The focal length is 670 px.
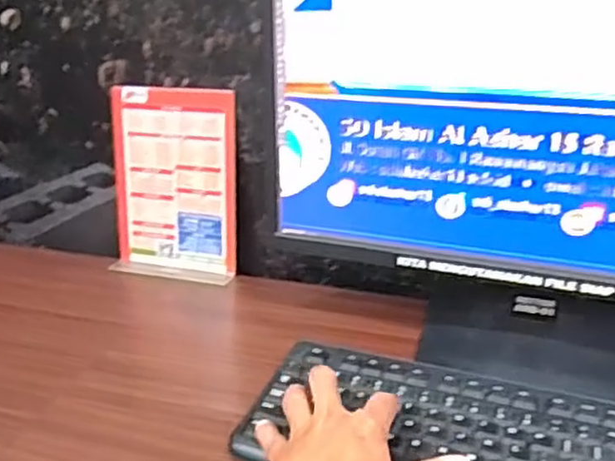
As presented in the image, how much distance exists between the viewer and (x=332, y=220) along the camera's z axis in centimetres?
62.6

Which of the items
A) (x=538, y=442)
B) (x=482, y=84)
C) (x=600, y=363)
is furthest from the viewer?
(x=600, y=363)

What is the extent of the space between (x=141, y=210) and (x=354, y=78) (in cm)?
33.6

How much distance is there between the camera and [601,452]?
0.48 metres

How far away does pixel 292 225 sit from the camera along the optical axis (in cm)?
64.4

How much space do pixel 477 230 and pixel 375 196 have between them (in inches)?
3.63

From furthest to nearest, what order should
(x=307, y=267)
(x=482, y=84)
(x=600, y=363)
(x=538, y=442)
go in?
(x=307, y=267), (x=600, y=363), (x=482, y=84), (x=538, y=442)

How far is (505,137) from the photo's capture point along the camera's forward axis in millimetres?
548

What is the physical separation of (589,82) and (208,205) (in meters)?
0.41

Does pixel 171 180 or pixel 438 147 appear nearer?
pixel 438 147

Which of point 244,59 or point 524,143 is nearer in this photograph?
point 524,143

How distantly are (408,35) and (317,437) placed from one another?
1.064ft

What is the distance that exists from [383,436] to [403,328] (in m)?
0.27

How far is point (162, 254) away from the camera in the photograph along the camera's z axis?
0.79m

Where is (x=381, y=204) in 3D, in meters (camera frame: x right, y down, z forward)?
(0.067, -0.024, 0.607)

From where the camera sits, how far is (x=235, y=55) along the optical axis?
2.297 ft

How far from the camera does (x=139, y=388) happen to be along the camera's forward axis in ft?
1.93

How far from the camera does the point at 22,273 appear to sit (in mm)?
893

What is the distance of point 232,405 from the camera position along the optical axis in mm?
576

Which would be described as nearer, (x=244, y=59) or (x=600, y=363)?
(x=600, y=363)

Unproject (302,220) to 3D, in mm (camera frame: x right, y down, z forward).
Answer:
(-5, -10, 637)

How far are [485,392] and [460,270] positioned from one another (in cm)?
11.3

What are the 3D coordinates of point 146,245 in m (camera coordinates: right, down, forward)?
(-0.194, 0.018, 0.797)
